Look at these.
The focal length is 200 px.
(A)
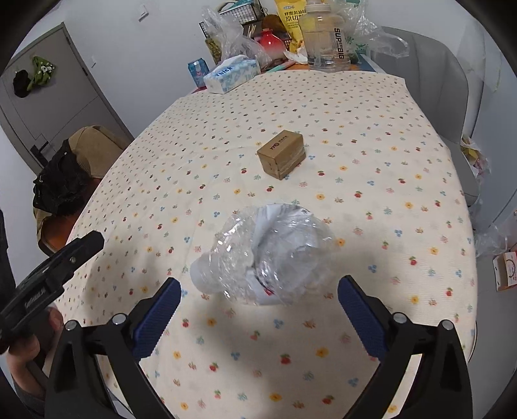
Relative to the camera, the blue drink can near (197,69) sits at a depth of 0.515 m.
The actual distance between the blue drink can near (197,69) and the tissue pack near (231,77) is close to 0.227 m.
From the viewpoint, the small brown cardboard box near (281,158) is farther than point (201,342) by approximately 0.053 m.
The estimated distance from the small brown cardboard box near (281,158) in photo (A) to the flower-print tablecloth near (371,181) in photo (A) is 0.095 m.
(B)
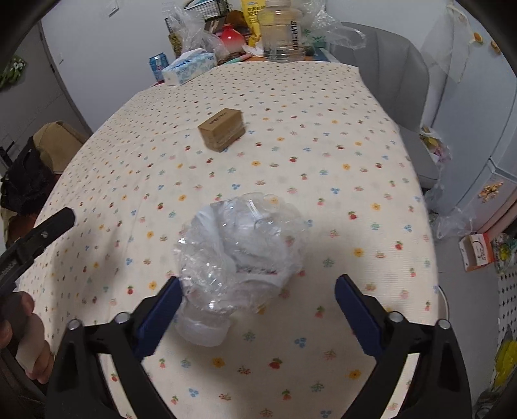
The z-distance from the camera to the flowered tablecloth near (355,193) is 0.160 m.
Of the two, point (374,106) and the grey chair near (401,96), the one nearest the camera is point (374,106).
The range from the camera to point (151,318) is 0.070 m.
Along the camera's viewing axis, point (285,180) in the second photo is 0.177 m out.
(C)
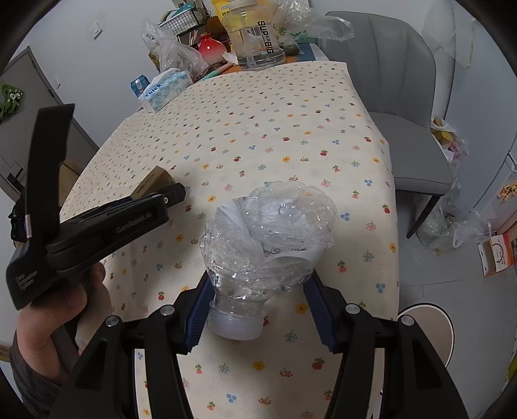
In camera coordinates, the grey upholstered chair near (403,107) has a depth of 0.561 m.
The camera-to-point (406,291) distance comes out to 0.664 m.
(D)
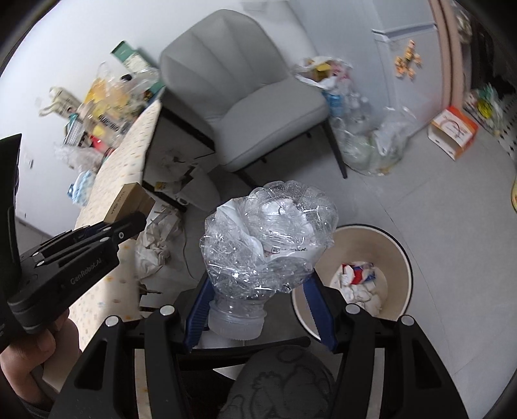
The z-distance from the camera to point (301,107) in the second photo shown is 0.248 m.
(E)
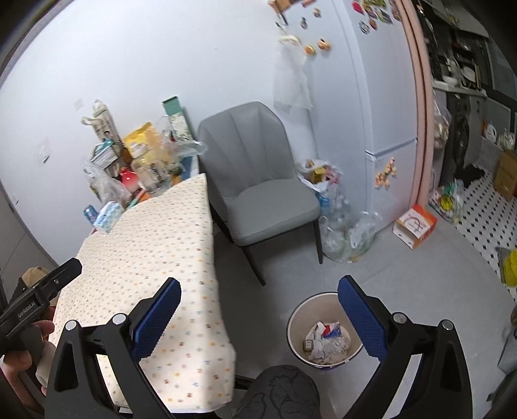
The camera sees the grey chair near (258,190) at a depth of 1.088 m.
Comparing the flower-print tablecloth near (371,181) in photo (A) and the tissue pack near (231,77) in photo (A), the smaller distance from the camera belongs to the flower-print tablecloth.
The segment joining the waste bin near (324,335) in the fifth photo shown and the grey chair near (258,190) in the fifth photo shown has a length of 0.799 m.
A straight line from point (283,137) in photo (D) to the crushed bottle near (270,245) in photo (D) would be 0.566 m long.
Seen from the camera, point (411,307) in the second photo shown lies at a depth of 0.102 m.
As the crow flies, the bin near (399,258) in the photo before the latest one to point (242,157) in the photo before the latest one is 0.532 m.
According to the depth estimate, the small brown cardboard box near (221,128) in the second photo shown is 0.193 m from the camera.
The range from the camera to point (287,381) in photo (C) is 0.093 m.
